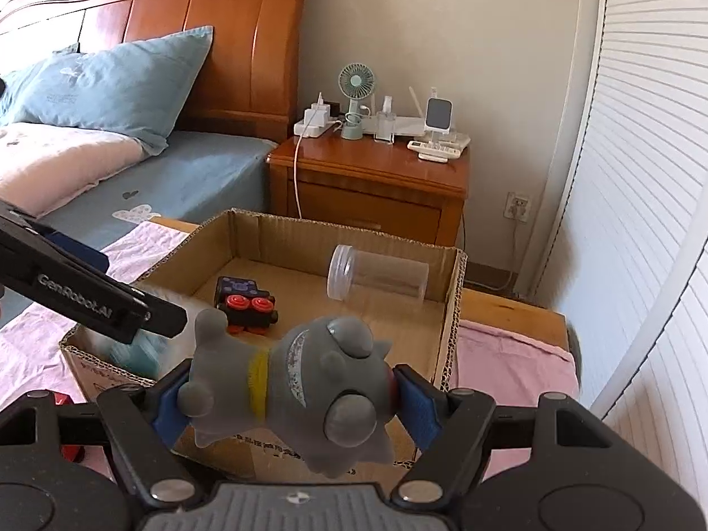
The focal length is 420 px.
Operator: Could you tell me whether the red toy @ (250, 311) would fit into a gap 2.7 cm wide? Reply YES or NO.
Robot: NO
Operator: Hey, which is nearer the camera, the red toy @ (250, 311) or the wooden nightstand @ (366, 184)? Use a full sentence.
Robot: Of the wooden nightstand @ (366, 184) and the red toy @ (250, 311), the one nearer the lens is the red toy.
